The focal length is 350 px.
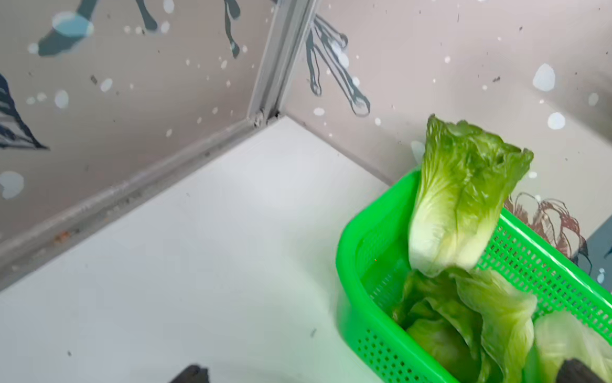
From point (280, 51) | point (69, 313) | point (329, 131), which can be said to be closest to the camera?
point (69, 313)

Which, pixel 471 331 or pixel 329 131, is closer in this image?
pixel 471 331

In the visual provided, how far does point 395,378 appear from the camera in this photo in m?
0.301

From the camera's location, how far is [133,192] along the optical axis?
0.458m

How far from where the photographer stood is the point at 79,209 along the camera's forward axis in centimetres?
42.3

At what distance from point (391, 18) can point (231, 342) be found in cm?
42.9

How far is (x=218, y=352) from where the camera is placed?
31.1 cm

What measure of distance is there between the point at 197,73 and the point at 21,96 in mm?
183

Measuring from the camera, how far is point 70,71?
328 millimetres

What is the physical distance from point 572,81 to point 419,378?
406mm

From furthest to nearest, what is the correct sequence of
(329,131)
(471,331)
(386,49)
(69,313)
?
(329,131) → (386,49) → (69,313) → (471,331)

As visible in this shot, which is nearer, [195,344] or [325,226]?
[195,344]

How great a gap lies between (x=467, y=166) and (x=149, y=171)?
0.380m

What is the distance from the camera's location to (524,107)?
0.449 m

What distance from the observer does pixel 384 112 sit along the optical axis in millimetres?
550

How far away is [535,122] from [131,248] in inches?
19.92

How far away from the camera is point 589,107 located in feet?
1.342

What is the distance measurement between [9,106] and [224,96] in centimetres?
25.9

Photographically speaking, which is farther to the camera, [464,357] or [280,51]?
[280,51]

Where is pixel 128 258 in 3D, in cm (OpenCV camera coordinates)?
(-14.7, 5.3, 34.6)

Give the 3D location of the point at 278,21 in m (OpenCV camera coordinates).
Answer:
(-0.035, -0.231, 0.520)

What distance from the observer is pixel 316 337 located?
13.44 inches

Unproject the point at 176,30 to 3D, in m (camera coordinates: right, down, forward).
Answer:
(-0.127, -0.156, 0.392)
